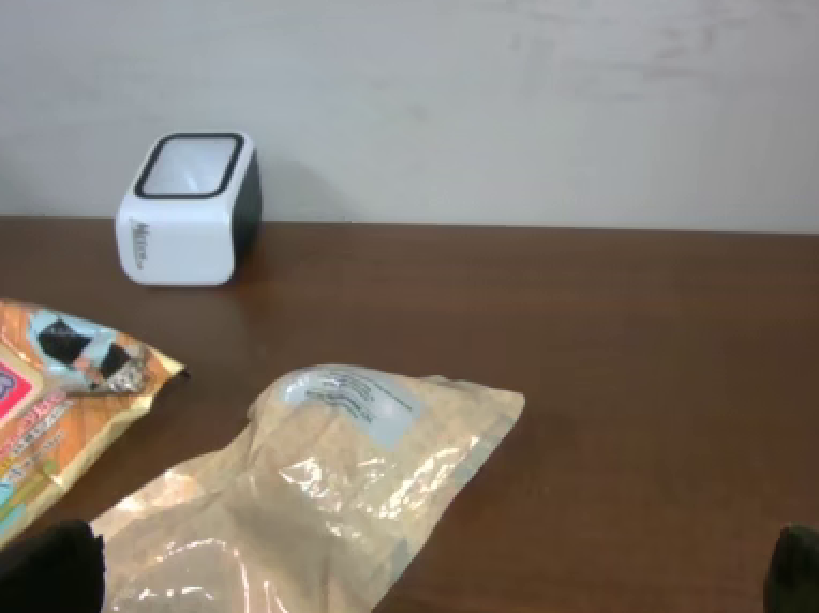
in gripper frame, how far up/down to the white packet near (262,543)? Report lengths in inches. down by 4.8
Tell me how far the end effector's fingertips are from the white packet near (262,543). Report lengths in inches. 7.5
